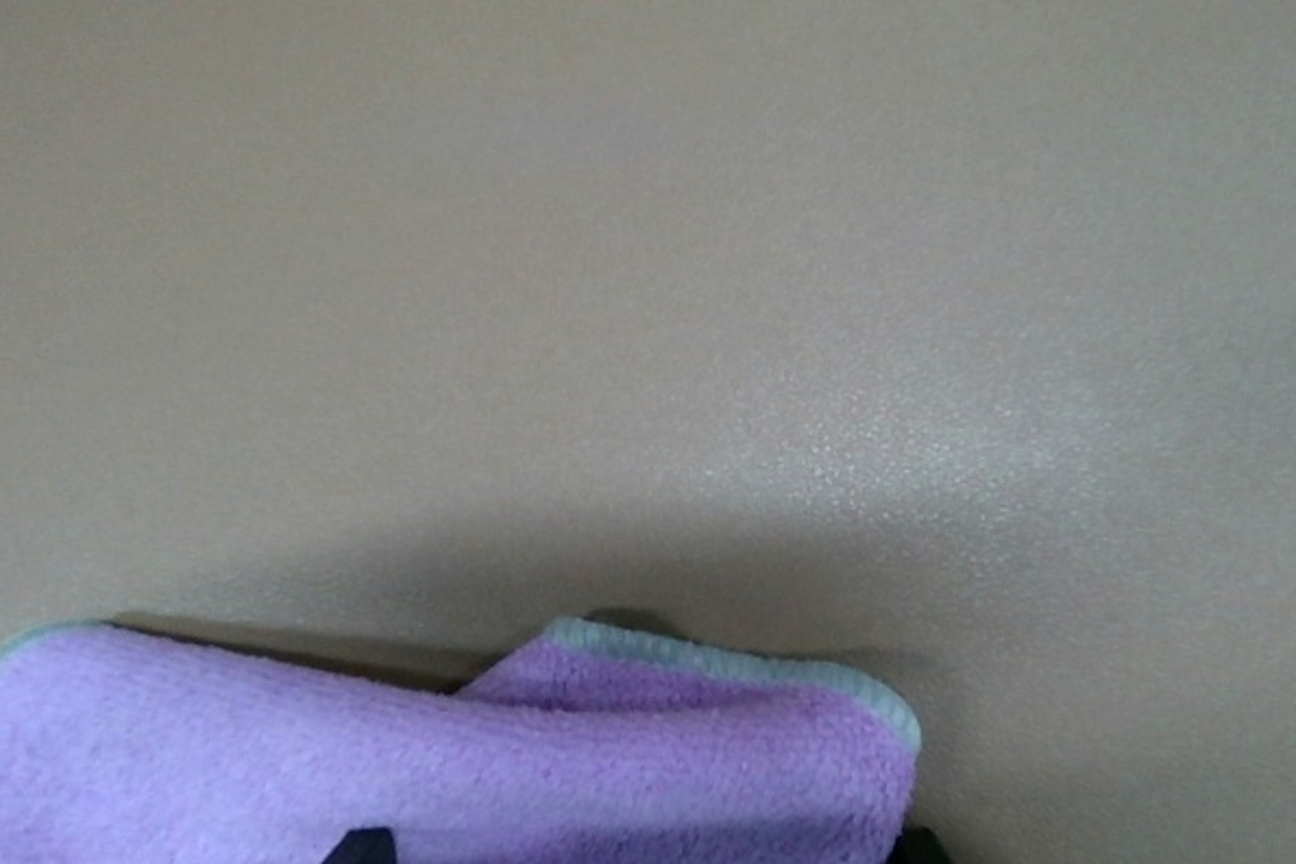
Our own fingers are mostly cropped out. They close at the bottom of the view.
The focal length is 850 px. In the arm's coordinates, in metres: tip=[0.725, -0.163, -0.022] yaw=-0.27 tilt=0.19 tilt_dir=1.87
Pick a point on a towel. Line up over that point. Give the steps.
Towel: pixel (645, 825)
Where the gripper would land: (646, 832)
Gap right in the picture ≈ 0.004 m
Gap up in the picture ≈ 0.011 m
Picture right, in the arm's axes = (cos(yaw), sin(yaw)) = (cos(-0.27), sin(-0.27)) = (0.964, -0.267)
Picture up, in the arm's axes = (-sin(yaw), cos(yaw)) = (0.267, 0.964)
Move = gap right × picture right + gap up × picture up = 0.004 × (0.964, -0.267) + 0.011 × (0.267, 0.964) = (0.007, 0.010) m
Target = tip + move = (0.725, -0.163) + (0.007, 0.010) = (0.732, -0.153) m
Distance to move = √(0.007² + 0.010²) = 0.012 m
Already lined up (within 0.02 m)? 0.012 < 0.02, so yes
